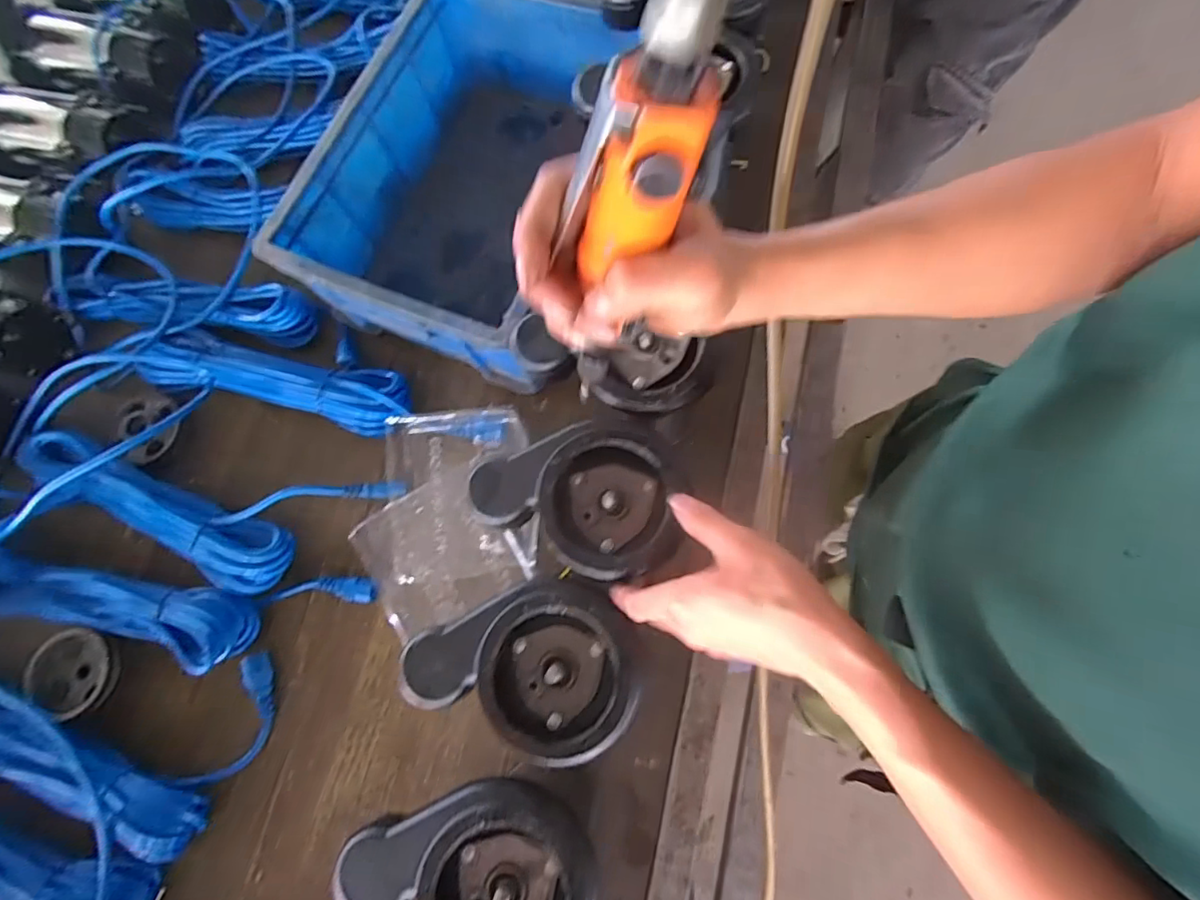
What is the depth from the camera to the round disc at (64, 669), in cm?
59.4
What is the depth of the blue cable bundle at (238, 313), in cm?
68.9
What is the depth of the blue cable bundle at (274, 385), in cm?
65.6
